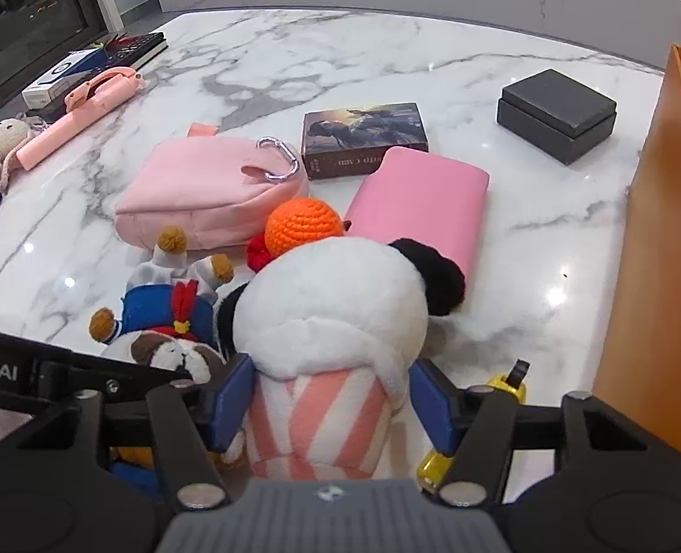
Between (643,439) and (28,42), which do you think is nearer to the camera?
(643,439)

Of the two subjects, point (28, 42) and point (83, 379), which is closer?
point (83, 379)

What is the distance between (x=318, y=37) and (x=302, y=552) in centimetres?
55.6

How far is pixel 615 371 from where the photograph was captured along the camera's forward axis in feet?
0.523

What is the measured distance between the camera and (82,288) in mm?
278

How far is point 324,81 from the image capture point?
16.22 inches

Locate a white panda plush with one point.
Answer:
(336, 306)

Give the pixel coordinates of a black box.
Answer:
(556, 112)

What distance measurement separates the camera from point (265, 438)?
0.127m

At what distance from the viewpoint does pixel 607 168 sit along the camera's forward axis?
28.7 centimetres

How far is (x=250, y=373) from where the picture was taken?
13.2 cm

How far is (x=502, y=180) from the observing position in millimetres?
292

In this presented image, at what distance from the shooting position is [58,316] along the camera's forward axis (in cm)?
26.3

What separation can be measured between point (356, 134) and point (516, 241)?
0.132 m

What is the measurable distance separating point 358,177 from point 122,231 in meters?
0.165

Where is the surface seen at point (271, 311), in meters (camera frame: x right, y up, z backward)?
(-0.022, -0.011, -0.143)

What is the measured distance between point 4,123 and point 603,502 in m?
0.575

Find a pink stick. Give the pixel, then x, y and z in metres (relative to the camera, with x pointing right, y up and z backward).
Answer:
(85, 115), at (-0.291, 0.181, -0.427)

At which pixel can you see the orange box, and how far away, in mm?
(658,247), 152 mm

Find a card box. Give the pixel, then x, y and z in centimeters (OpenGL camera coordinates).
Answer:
[365, 136], at (1.8, 9.7, -30.1)

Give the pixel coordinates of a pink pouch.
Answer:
(210, 193)

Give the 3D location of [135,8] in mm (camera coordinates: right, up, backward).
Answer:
(-1296, 1678, -2225)

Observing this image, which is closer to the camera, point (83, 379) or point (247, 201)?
point (83, 379)
